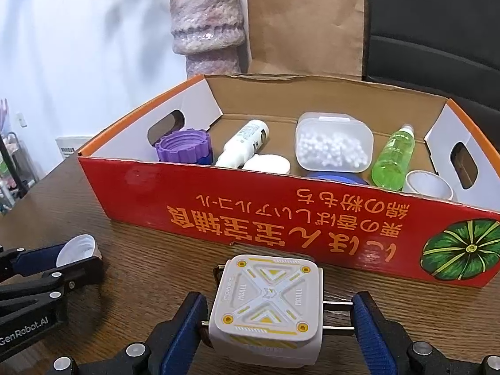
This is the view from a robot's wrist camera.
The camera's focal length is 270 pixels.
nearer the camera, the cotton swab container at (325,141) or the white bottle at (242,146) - The cotton swab container
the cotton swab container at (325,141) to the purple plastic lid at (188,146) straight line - 0.12 m
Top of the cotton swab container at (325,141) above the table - 0.06 m
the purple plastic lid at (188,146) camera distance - 0.24 m
